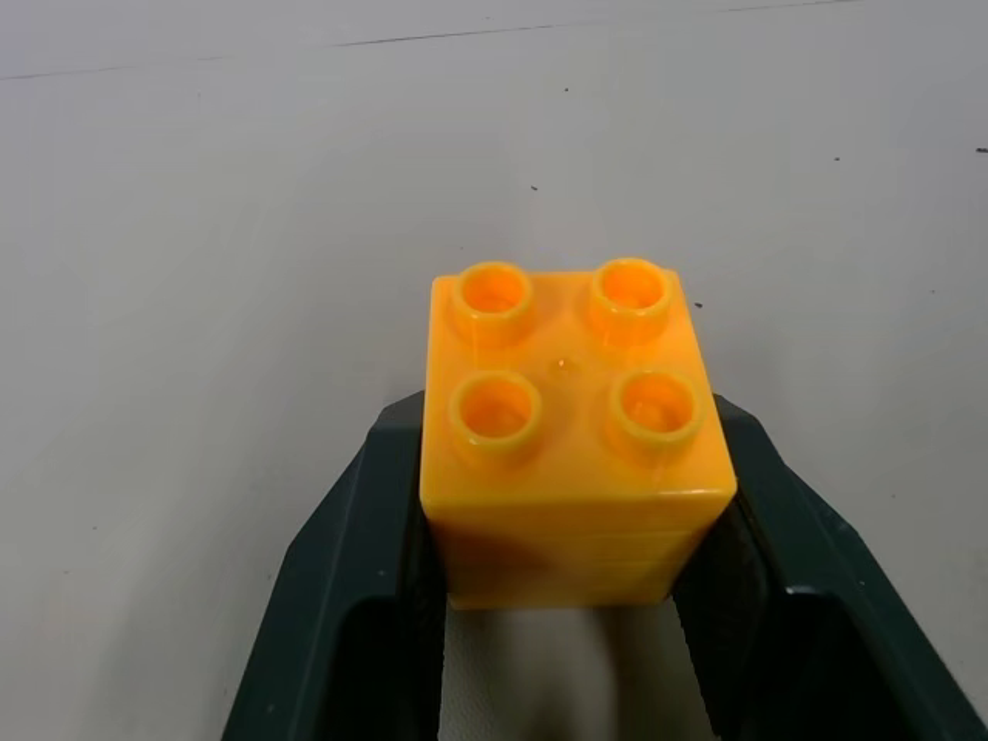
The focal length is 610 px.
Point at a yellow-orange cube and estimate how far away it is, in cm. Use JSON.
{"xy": [578, 474], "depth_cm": 6.3}
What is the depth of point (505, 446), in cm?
6.1
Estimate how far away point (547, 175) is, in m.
0.143
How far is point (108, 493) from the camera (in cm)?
9.8
